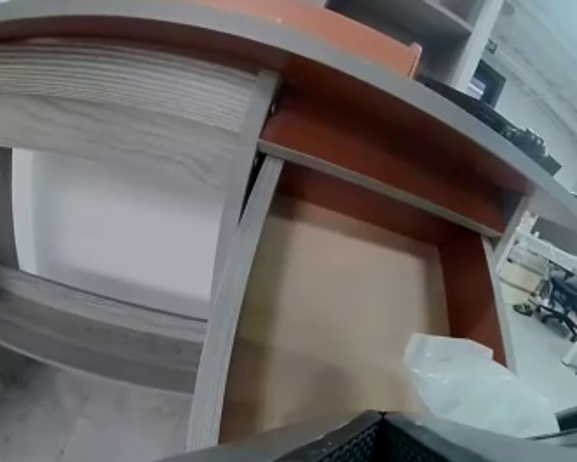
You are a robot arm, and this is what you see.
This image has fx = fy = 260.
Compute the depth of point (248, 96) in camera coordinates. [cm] 15.3 centimetres
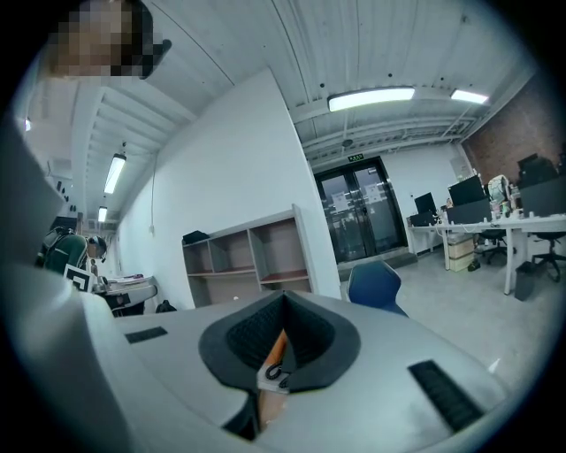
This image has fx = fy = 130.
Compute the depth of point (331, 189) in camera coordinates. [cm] 329.7 centimetres
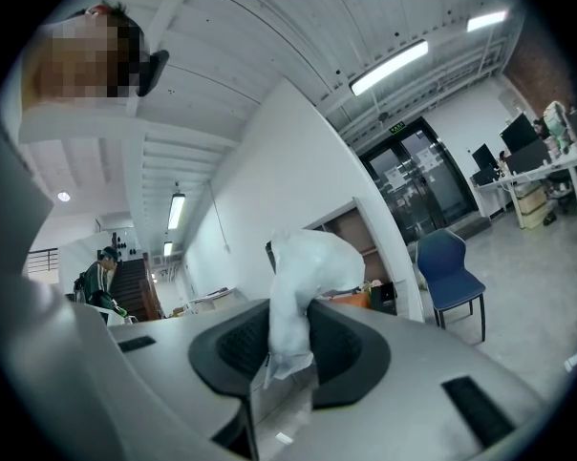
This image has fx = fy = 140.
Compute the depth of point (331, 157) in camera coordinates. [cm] 95.6 centimetres
